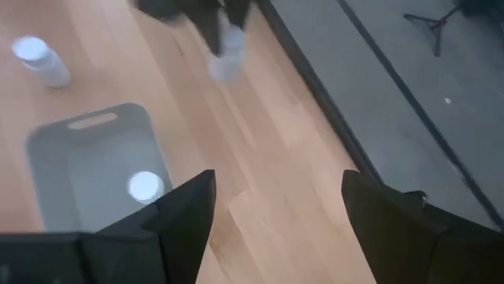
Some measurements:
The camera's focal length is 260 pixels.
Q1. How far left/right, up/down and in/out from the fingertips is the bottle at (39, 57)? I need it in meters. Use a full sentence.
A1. The arm brings its fingertips to the bottle at (39, 57) by translating the gripper 0.294 m left, 0.041 m up and 0.257 m forward.

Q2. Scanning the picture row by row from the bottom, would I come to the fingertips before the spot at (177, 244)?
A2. No.

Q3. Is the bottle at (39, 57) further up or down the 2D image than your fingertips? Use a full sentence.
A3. The bottle at (39, 57) is further up in the 2D image.

